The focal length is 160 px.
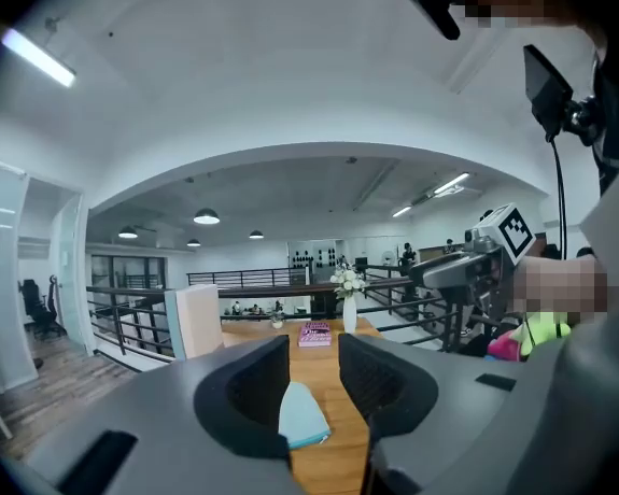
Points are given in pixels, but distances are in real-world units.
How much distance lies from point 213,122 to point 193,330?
1.784 meters

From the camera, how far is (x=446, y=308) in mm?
1333

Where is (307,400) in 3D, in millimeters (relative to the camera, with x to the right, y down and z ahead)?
(-6, 412, 333)

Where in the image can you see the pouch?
[304, 413]

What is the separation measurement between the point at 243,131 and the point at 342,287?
1494 millimetres

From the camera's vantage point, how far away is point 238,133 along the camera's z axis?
1.215 m

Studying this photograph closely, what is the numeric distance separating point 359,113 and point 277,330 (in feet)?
6.173

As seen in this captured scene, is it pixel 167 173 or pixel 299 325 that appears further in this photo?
pixel 167 173

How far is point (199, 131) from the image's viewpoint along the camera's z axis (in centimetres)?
123.7

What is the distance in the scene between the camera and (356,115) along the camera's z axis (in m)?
1.226

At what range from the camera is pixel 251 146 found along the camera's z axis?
119.7cm

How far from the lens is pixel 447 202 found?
4428 mm

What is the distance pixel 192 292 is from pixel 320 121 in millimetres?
1541

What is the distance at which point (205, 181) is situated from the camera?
136.58 inches

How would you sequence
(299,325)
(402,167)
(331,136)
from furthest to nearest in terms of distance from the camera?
1. (402,167)
2. (331,136)
3. (299,325)

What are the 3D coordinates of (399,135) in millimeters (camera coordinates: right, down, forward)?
(813, -1033, 1211)

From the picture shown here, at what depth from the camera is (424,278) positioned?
0.191 meters

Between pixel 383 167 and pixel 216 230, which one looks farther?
pixel 216 230
